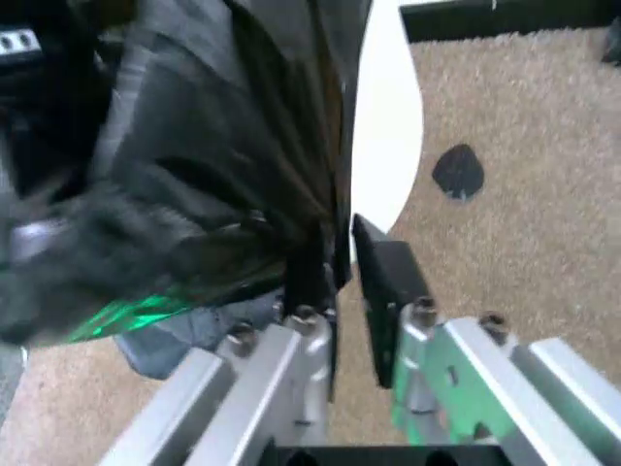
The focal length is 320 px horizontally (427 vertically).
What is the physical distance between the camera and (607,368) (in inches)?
12.19

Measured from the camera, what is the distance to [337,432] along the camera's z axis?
37.2cm
